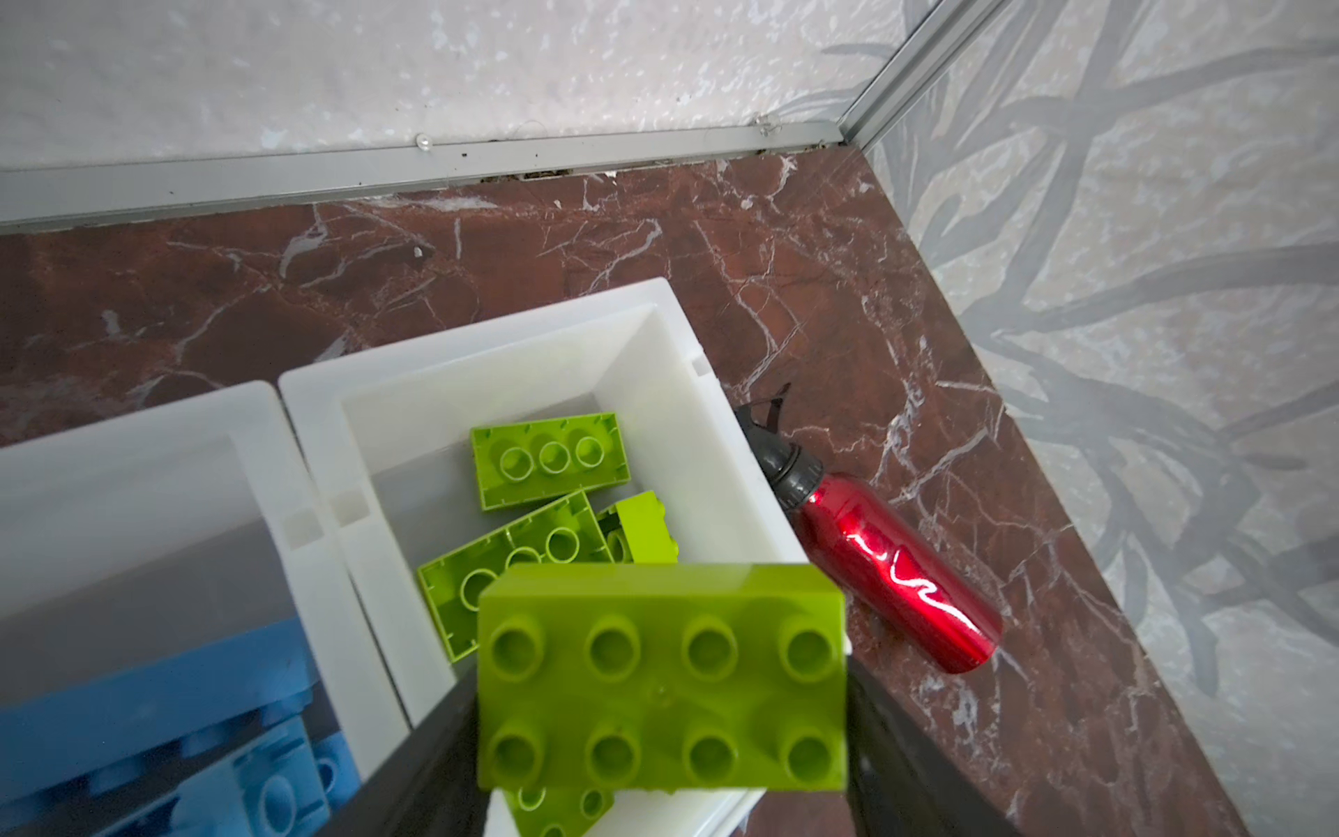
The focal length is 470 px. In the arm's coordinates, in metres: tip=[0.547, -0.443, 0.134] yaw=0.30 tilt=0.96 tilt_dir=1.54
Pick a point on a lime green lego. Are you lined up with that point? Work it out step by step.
Lime green lego: at (663, 674)
Where the gripper would land, going straight down: (663, 688)
Error right in the picture ≈ -0.007 m
Error up in the picture ≈ 0.003 m
Picture right, in the arm's axes = (cos(yaw), sin(yaw)) = (cos(0.30), sin(0.30)) = (0.955, 0.296)
Picture up, in the arm's axes = (-sin(yaw), cos(yaw)) = (-0.296, 0.955)
Move = error right × picture right + error up × picture up = -0.007 × (0.955, 0.296) + 0.003 × (-0.296, 0.955) = (-0.008, 0.001) m
Goal = tip + move = (0.547, -0.443) + (-0.008, 0.001) = (0.539, -0.442) m
Length of the move = √((-0.008)² + 0.001²) = 0.008 m
Lined up (within 0.02 m)? 0.008 < 0.02, so yes
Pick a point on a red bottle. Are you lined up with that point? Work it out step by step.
Red bottle: at (898, 572)
Where the gripper would land, going straight down: (663, 688)
Error right in the picture ≈ 0.163 m
Error up in the picture ≈ 0.035 m
Picture right, in the arm's axes = (cos(yaw), sin(yaw)) = (cos(0.30), sin(0.30)) = (0.955, 0.296)
Picture up, in the arm's axes = (-sin(yaw), cos(yaw)) = (-0.296, 0.955)
Move = error right × picture right + error up × picture up = 0.163 × (0.955, 0.296) + 0.035 × (-0.296, 0.955) = (0.145, 0.082) m
Goal = tip + move = (0.547, -0.443) + (0.145, 0.082) = (0.692, -0.361) m
Length of the move = √(0.145² + 0.082²) = 0.167 m
Lined up (within 0.02 m)? 0.167 ≥ 0.02, so no
